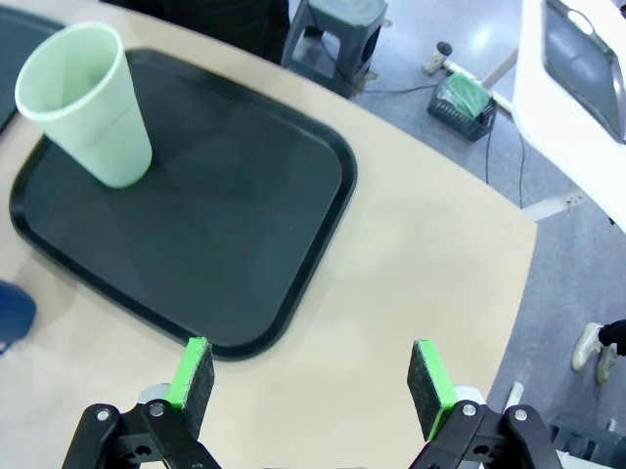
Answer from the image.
How far is the tumbler at (87, 104) from where the picture was taken?
Depth: 18.0 cm.
Find the distance between the surface at (404, 367) and the camera.
Roughly 34.3 cm from the viewpoint.
How far is the surface at (337, 405) from me, looking through this camera?
About 32.4 cm.
From this vantage point, how far off is the surface at (305, 64)?
It's about 135.7 cm away.
Figure out whether the surface at (482, 56) or the surface at (57, 93) is nearer the camera.
Closer: the surface at (57, 93)
